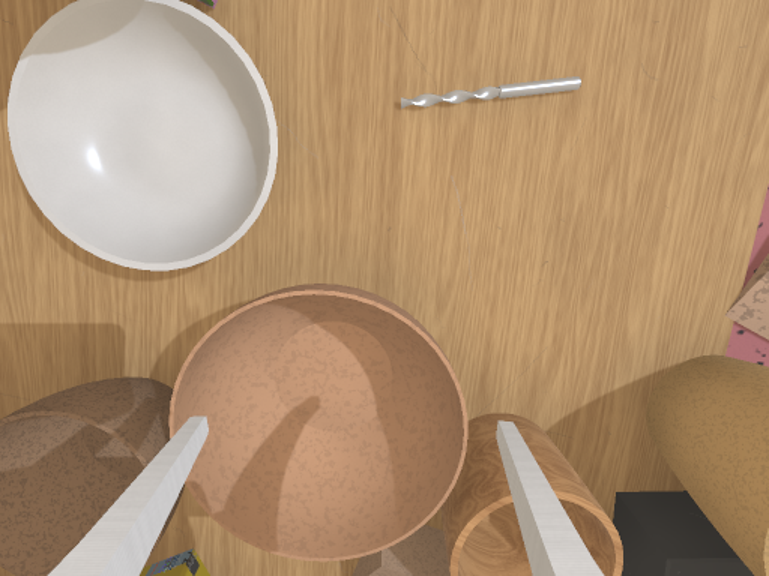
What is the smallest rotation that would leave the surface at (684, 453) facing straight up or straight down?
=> 83°
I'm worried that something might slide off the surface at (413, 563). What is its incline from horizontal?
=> 90°
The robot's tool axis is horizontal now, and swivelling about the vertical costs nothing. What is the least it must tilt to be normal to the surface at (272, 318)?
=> 38°
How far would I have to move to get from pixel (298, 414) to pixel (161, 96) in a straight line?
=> 0.156 m
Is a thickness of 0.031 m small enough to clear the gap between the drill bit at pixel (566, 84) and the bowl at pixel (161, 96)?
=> yes
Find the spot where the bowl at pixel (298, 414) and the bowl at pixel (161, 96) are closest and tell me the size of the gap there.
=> 0.024 m
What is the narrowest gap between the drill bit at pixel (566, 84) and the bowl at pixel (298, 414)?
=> 0.081 m
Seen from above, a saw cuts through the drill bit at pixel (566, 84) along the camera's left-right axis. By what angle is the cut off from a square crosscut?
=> 85°
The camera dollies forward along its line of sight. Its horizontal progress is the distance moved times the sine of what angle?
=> 12°
